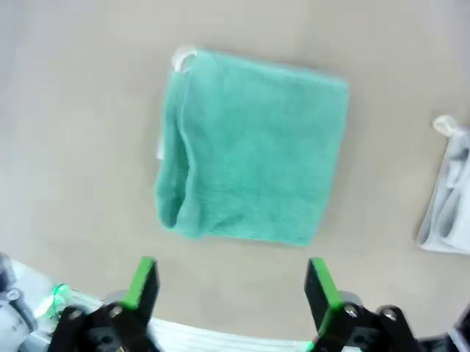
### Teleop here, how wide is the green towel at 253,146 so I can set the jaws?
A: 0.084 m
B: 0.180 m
B

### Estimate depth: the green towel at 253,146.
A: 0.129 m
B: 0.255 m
B

